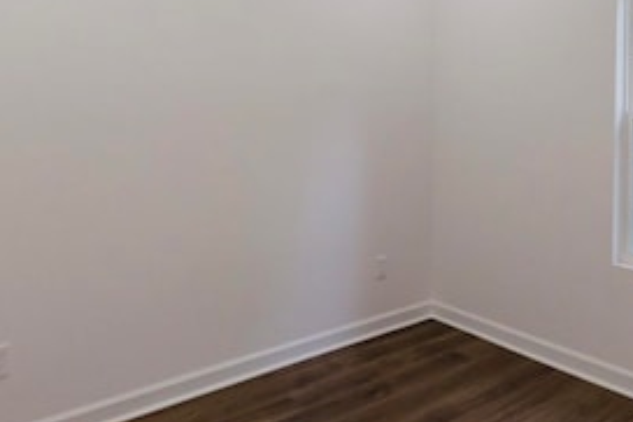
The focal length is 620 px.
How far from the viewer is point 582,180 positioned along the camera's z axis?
3053 millimetres

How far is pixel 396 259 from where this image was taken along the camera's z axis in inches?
153

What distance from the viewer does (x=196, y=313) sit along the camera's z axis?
3187 mm

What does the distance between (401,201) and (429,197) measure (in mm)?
235

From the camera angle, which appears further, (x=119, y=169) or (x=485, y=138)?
(x=485, y=138)

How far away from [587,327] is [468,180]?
1057mm

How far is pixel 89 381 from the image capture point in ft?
9.71

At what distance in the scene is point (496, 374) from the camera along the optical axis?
3283mm

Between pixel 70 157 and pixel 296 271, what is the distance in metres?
1.28

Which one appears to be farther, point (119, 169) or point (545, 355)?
point (545, 355)

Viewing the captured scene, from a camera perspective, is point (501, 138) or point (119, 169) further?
point (501, 138)

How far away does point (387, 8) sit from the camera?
11.6 feet

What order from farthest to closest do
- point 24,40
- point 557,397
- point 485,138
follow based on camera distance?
point 485,138, point 557,397, point 24,40

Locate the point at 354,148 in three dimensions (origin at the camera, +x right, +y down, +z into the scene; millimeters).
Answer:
(239, -375, 3564)

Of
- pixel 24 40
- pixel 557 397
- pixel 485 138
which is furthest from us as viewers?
pixel 485 138

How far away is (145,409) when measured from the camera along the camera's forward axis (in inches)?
122

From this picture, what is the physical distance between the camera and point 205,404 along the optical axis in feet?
10.4

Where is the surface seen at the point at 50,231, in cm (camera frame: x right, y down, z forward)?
(-104, 5, 275)

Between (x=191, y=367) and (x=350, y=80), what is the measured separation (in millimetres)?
1643

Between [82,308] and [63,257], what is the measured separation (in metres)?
0.24

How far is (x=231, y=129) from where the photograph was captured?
313 centimetres

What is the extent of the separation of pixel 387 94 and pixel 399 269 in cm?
107

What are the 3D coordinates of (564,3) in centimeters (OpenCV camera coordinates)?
(130, -107, 297)
